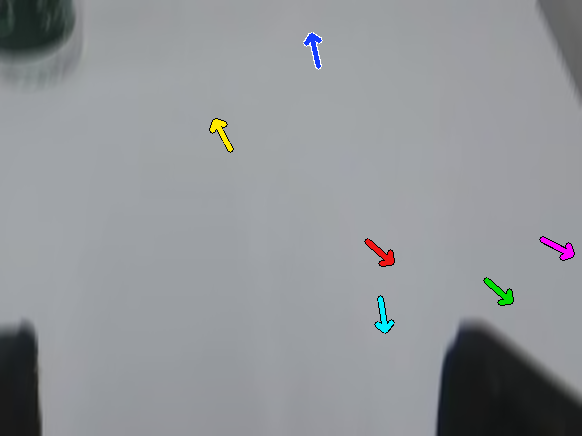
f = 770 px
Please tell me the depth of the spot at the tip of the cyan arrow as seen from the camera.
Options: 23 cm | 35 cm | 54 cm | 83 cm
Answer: 35 cm
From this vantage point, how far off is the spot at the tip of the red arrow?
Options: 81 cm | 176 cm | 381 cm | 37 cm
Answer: 37 cm
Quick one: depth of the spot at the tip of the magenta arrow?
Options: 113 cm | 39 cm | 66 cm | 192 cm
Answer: 39 cm
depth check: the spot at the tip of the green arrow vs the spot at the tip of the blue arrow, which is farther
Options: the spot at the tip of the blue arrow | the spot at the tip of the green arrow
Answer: the spot at the tip of the blue arrow
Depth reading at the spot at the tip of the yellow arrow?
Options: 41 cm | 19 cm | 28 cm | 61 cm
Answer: 41 cm
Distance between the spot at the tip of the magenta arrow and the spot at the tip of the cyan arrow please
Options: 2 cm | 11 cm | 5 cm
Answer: 11 cm
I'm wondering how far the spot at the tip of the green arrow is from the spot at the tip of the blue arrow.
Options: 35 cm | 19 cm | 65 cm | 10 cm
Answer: 19 cm
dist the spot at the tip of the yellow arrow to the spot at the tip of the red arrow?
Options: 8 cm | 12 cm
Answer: 12 cm
